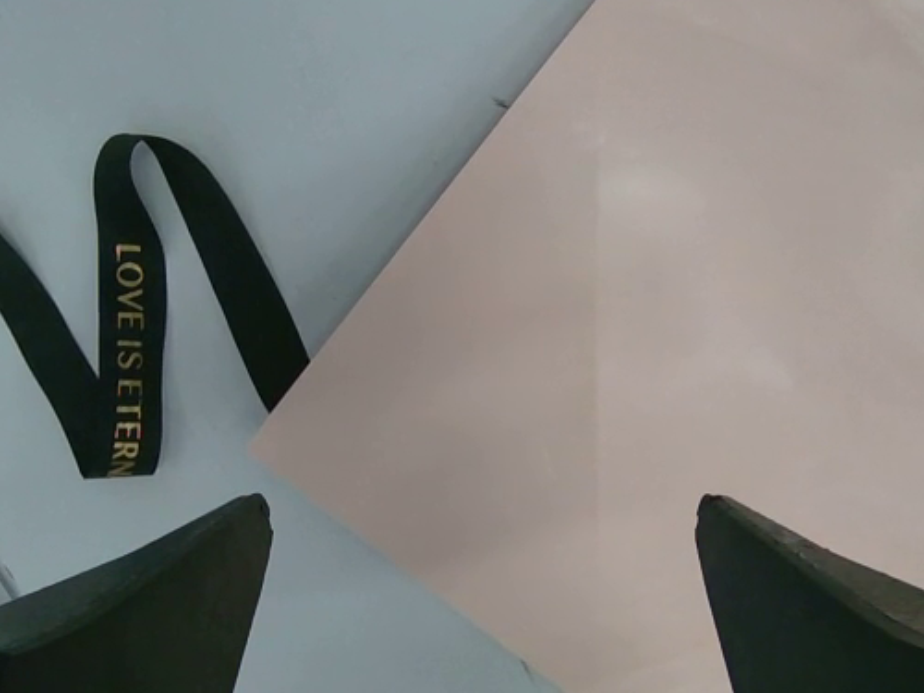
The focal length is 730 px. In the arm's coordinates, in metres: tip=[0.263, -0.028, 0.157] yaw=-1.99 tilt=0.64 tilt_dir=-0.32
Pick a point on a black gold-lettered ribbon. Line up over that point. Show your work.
Black gold-lettered ribbon: pixel (108, 407)
Where the gripper would land: (515, 384)
Gap right in the image ≈ -0.161 m
Gap up in the image ≈ -0.008 m
Image right, in the arm's axes = (cos(yaw), sin(yaw)) = (cos(-1.99), sin(-1.99)) = (-0.407, -0.913)
Image up, in the arm's axes = (-sin(yaw), cos(yaw)) = (0.913, -0.407)
Move = gap right × image right + gap up × image up = -0.161 × (-0.407, -0.913) + (-0.008) × (0.913, -0.407) = (0.058, 0.150) m
New position = tip + move = (0.263, -0.028) + (0.058, 0.150) = (0.321, 0.122) m
Distance to move = √(0.058² + 0.150²) = 0.161 m
Lined up already (within 0.02 m)? 0.161 ≥ 0.02, so no
